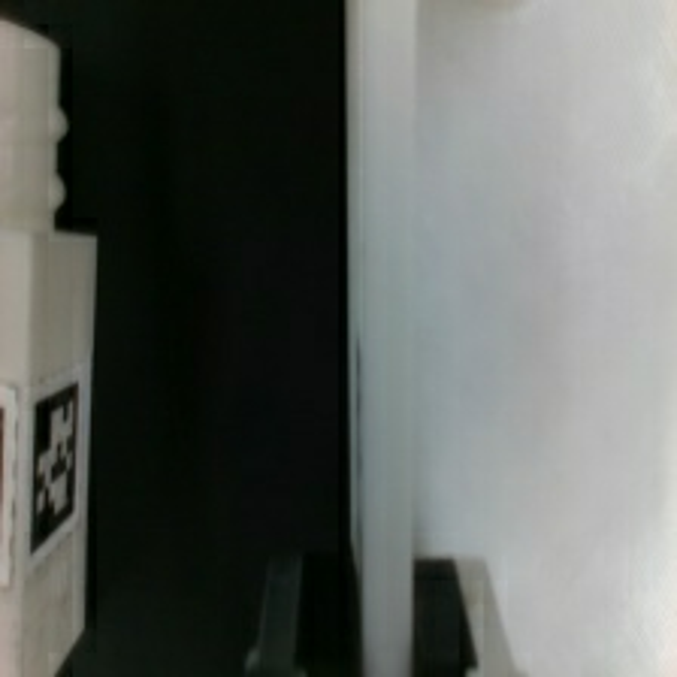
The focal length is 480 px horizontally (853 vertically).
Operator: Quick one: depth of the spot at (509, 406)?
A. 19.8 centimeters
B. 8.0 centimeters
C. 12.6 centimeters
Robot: C
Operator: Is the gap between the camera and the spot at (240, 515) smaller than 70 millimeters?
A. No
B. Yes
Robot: A
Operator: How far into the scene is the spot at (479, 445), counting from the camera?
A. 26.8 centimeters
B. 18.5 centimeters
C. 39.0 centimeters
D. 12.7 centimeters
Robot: D
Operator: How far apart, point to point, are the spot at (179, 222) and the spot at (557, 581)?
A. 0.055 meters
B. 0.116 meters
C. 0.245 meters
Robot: B
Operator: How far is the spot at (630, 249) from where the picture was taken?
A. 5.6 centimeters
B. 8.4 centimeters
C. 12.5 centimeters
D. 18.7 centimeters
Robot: C
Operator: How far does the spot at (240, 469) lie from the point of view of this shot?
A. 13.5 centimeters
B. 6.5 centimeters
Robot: A
